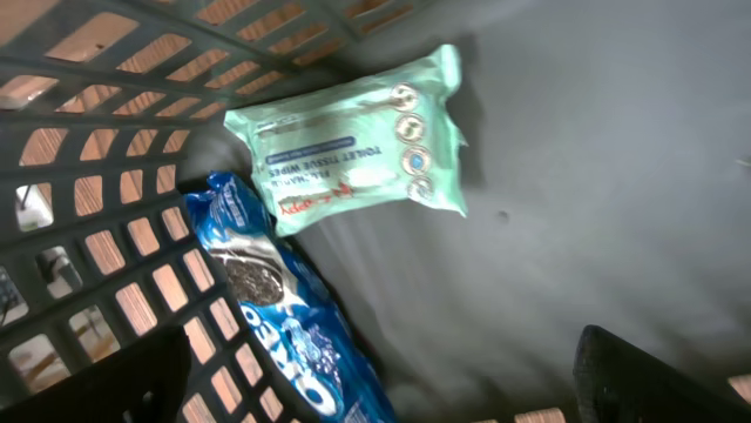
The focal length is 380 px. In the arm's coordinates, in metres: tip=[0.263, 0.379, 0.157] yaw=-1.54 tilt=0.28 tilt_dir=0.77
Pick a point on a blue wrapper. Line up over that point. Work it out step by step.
Blue wrapper: pixel (298, 327)
Spot straight below the gripper: (419, 215)
Gap right in the picture ≈ -0.066 m
Gap up in the picture ≈ -0.066 m
Picture right, in the arm's axes = (cos(yaw), sin(yaw)) = (cos(-1.54), sin(-1.54)) = (0.031, -1.000)
Picture up, in the arm's axes = (-sin(yaw), cos(yaw)) = (1.000, 0.031)
Move = gap right · picture right + gap up · picture up = -0.066 · (0.031, -1.000) + (-0.066) · (1.000, 0.031) = (-0.068, 0.064) m
Goal = tip + move = (0.263, 0.379) + (-0.068, 0.064) = (0.195, 0.443) m
Length of the move = √((-0.068)² + 0.064²) = 0.093 m
Lined up before moving (within 0.02 m)? 0.093 ≥ 0.02, so no
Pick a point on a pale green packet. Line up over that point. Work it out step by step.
Pale green packet: pixel (353, 142)
Spot straight below the gripper: (419, 215)
Gap right in the picture ≈ -0.031 m
Gap up in the picture ≈ 0.043 m
Picture right, in the arm's axes = (cos(yaw), sin(yaw)) = (cos(-1.54), sin(-1.54)) = (0.031, -1.000)
Picture up, in the arm's axes = (-sin(yaw), cos(yaw)) = (1.000, 0.031)
Move = gap right · picture right + gap up · picture up = -0.031 · (0.031, -1.000) + 0.043 · (1.000, 0.031) = (0.042, 0.032) m
Goal = tip + move = (0.263, 0.379) + (0.042, 0.032) = (0.305, 0.411) m
Length of the move = √(0.042² + 0.032²) = 0.053 m
Lined up before moving (within 0.02 m)? 0.053 ≥ 0.02, so no
